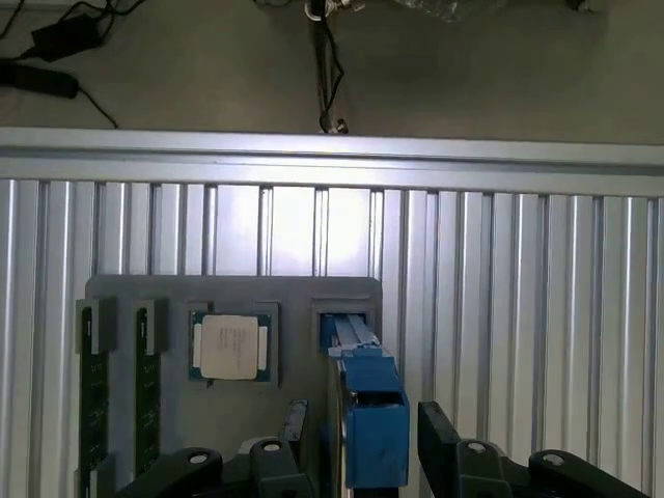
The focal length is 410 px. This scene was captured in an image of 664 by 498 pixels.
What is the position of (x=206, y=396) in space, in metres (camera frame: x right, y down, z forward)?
(-0.086, 0.099, 0.281)

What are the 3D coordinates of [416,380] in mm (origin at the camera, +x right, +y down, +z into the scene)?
(60, 89, 288)

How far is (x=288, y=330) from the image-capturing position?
0.281 metres

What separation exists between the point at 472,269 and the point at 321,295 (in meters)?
0.109

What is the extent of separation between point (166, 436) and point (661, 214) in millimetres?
386

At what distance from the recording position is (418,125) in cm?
114.3

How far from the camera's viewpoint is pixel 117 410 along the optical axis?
0.279m

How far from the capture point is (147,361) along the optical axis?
0.866 feet

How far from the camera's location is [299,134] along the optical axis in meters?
0.291

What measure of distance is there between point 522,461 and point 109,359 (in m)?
0.298

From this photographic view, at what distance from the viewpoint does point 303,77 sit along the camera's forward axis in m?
1.150

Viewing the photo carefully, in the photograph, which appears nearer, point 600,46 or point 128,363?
point 128,363

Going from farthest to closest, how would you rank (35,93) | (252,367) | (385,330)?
(35,93) > (385,330) > (252,367)

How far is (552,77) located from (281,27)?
78.6 centimetres

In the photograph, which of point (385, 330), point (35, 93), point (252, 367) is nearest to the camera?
point (252, 367)

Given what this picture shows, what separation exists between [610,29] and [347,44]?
2.501 ft

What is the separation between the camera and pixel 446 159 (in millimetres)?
293

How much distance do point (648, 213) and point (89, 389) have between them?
408 mm

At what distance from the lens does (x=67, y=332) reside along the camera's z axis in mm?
288

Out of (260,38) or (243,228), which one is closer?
(243,228)

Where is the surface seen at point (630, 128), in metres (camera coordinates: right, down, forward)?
(0.855, -0.359, 1.154)

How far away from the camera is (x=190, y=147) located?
0.949ft

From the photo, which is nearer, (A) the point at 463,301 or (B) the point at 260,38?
(A) the point at 463,301
